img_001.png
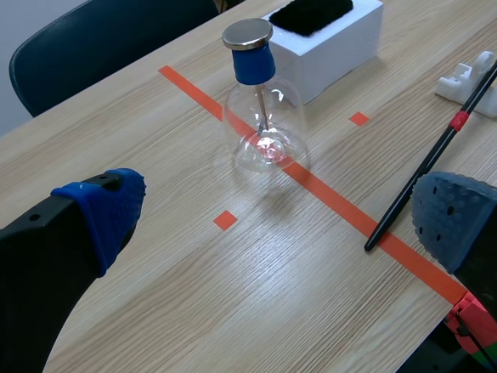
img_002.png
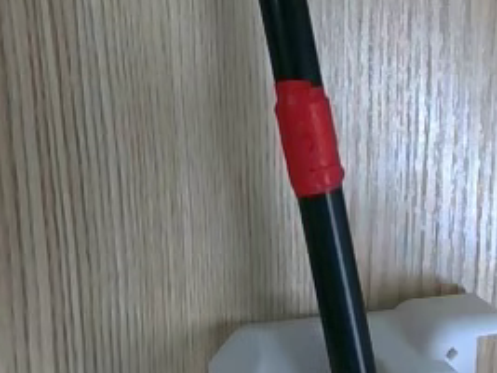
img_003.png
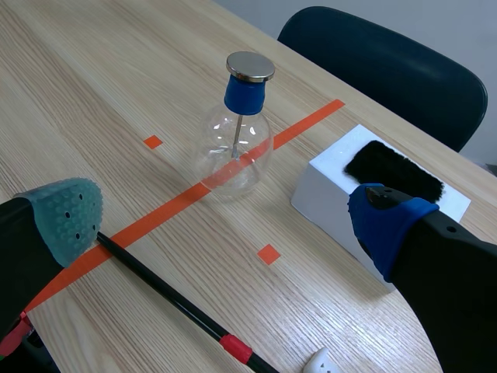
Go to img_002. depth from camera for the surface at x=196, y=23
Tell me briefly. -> Somewhere near 19 cm.
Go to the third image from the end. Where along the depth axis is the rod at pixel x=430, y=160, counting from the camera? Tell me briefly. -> Estimated at 35 cm.
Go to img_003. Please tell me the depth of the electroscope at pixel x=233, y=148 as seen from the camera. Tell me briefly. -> Roughly 32 cm.
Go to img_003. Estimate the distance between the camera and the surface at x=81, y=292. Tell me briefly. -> 28 cm.
